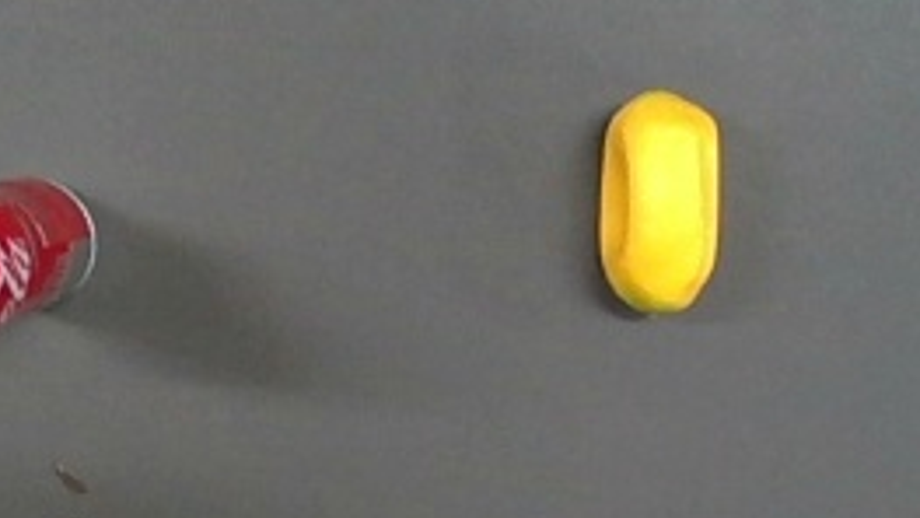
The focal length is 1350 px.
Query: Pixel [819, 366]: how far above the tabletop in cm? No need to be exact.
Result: 0 cm.
